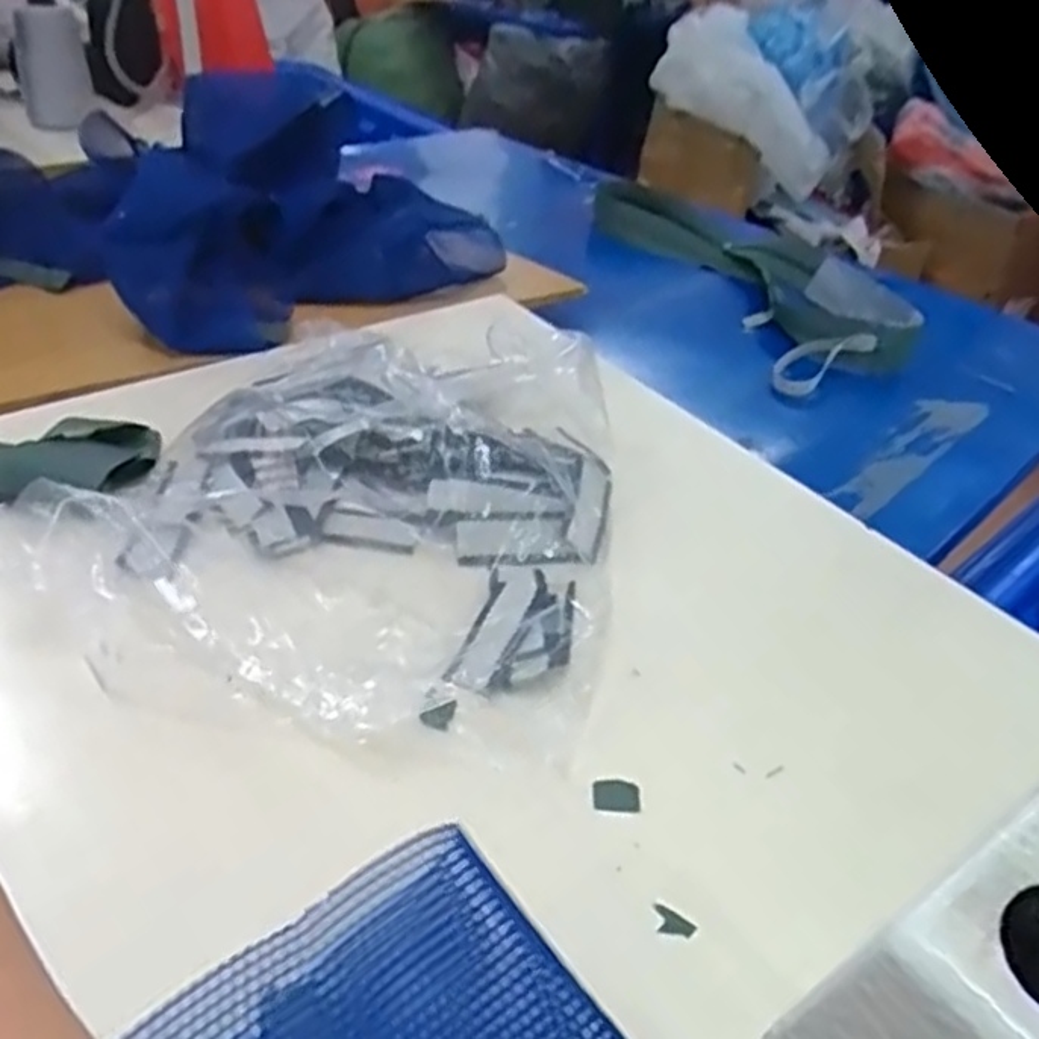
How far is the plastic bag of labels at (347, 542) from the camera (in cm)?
46.2
